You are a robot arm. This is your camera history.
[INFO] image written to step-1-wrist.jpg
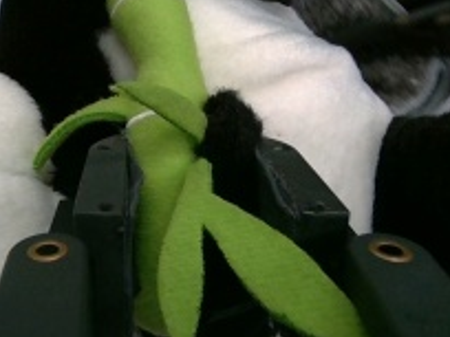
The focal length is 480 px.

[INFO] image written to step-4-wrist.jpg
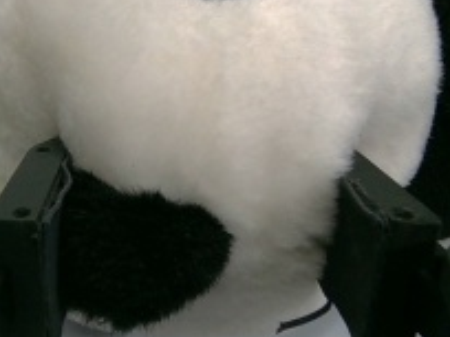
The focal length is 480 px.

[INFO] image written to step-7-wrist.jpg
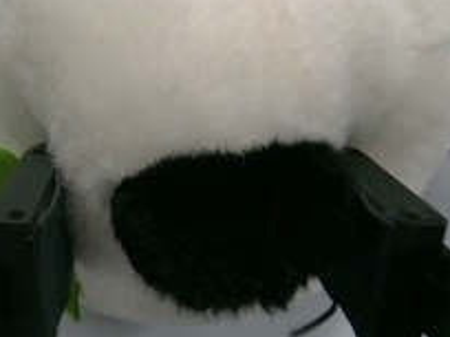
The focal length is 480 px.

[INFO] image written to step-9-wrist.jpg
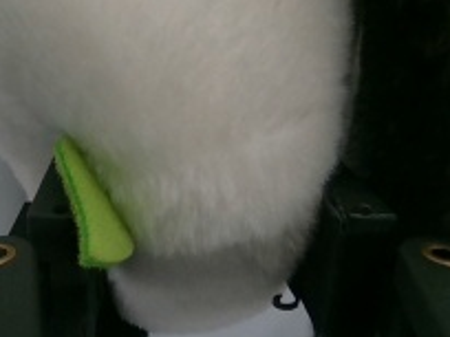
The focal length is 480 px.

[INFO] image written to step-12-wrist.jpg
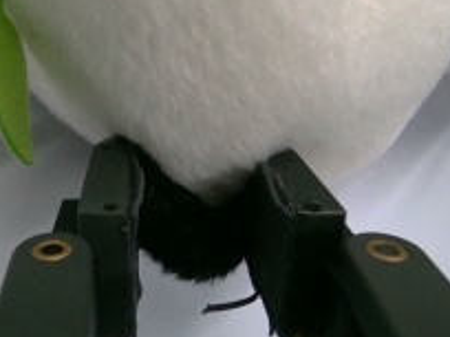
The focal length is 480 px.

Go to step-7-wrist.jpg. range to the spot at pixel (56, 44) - 0.097 metres
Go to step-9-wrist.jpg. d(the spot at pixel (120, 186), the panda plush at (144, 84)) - 0.019 metres
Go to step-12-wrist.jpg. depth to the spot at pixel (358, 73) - 0.112 metres
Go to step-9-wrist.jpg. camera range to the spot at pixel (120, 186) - 0.077 metres
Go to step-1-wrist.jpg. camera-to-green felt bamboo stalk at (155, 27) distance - 0.124 metres
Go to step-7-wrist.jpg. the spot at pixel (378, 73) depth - 0.110 metres
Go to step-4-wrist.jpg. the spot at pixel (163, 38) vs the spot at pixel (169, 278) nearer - the spot at pixel (169, 278)
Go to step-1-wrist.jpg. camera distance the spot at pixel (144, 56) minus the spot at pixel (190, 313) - 0.039 metres
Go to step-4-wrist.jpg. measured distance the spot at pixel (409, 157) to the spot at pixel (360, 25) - 0.033 metres
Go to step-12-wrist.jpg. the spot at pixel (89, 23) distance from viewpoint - 0.086 metres
